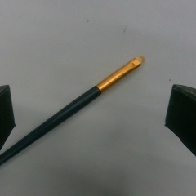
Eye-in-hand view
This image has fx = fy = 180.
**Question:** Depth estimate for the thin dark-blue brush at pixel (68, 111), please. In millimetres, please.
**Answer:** The depth is 122 mm.

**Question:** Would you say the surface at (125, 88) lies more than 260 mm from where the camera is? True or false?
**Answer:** False

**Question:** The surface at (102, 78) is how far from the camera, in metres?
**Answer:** Looks like 0.132 m.

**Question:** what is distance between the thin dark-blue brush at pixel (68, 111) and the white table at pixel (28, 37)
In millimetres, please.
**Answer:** Roughly 63 mm in a straight line.

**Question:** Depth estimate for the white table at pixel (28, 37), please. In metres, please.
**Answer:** Estimated at 0.126 m.

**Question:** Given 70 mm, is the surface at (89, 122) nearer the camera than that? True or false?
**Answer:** False

